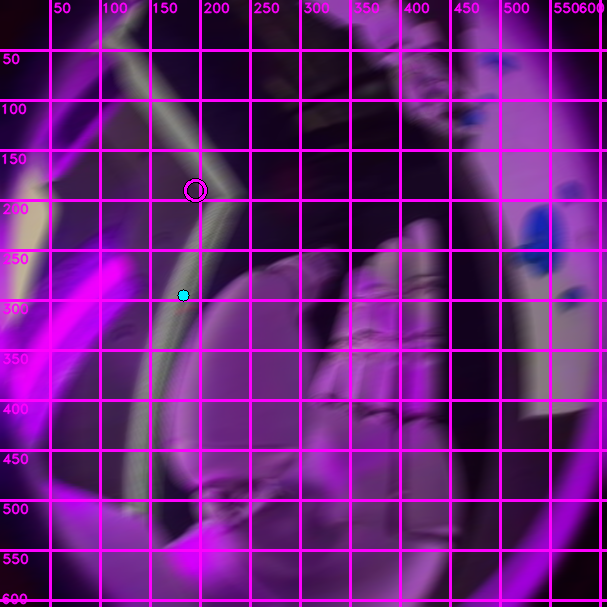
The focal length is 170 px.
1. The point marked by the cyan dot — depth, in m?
1.27 metres
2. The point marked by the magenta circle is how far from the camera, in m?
1.35 metres
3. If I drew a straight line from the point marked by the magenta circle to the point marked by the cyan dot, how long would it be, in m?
0.85 metres
